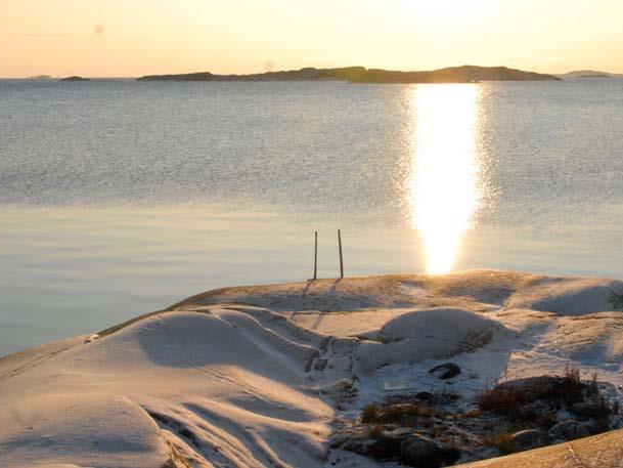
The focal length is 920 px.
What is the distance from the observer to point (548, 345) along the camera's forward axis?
1673 centimetres

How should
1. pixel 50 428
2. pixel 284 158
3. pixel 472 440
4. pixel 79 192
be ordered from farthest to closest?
1. pixel 284 158
2. pixel 79 192
3. pixel 472 440
4. pixel 50 428

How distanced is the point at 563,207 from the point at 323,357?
972 inches

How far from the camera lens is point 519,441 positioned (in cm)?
1253

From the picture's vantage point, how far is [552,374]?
50.5 feet

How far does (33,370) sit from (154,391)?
97.9 inches

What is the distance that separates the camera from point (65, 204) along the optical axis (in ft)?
131

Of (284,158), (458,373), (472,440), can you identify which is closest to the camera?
(472,440)

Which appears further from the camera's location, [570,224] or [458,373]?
[570,224]

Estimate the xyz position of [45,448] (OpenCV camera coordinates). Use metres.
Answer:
(-2.89, 2.32, 10.00)

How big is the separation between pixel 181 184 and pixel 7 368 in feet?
99.7

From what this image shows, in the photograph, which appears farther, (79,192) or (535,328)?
(79,192)

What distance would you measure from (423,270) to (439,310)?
10144 millimetres

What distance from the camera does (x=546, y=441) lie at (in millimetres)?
12702

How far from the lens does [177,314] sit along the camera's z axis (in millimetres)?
16053

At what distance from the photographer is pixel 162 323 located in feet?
51.7

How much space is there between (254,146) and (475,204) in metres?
29.9

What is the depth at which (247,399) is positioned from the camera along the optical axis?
1382 centimetres

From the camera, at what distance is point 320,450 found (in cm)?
1259

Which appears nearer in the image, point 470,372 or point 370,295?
point 470,372

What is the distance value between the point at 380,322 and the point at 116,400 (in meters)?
7.67

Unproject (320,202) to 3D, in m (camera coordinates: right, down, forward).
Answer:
(0.40, -1.39, 40.12)

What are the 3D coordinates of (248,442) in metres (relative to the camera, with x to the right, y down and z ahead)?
(-0.84, 2.77, 12.19)
